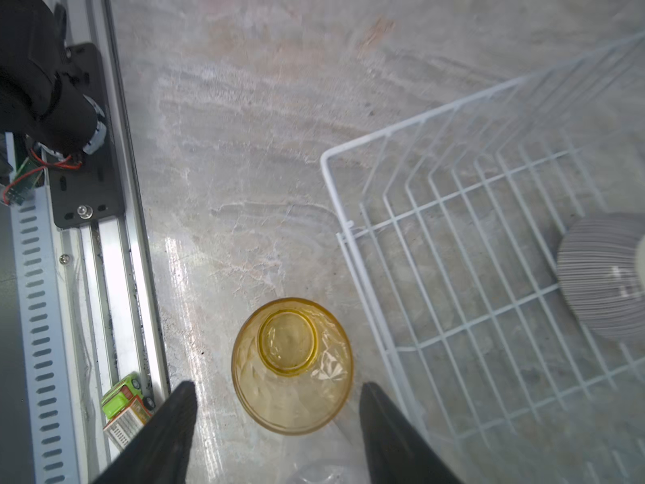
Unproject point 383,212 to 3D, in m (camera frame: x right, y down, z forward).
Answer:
(0.062, -0.029, 0.307)

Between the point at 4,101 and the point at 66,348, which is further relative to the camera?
the point at 66,348

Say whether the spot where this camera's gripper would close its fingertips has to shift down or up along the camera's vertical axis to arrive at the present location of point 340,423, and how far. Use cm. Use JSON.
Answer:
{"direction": "down", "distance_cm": 11.4}

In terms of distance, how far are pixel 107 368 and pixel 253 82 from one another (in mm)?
327

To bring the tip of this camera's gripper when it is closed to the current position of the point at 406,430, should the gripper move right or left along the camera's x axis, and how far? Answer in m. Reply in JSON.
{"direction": "right", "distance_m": 0.038}

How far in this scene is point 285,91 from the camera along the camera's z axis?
1.018 feet

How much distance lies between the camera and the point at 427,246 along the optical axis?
1.013 feet

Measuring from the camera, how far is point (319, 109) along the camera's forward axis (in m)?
0.313

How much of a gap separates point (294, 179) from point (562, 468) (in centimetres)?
36.6

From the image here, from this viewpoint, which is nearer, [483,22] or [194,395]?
[194,395]

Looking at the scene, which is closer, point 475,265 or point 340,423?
point 340,423

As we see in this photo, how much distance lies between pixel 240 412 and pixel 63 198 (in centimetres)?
27.6

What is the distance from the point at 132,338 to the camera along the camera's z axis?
24.6cm

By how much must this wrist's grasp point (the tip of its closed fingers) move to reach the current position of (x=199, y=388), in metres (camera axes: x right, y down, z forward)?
(-0.104, 0.084, 0.157)

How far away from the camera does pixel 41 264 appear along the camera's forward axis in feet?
0.782

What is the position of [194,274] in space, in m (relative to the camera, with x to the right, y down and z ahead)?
(-0.134, 0.031, 0.264)

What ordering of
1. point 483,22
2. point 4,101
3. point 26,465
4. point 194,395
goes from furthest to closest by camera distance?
point 483,22 → point 26,465 → point 4,101 → point 194,395

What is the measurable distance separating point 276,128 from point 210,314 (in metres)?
0.203

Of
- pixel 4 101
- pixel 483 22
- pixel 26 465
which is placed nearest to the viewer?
pixel 4 101

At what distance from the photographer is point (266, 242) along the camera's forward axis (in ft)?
0.924

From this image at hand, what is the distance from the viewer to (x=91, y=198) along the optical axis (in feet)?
0.817

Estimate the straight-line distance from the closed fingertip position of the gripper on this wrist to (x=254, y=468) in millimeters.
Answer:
222

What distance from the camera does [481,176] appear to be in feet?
1.085

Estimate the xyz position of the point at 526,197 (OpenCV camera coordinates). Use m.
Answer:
(0.215, -0.045, 0.335)

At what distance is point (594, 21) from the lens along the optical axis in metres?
0.385

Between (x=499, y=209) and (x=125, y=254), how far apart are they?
0.404 m

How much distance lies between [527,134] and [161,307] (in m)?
0.437
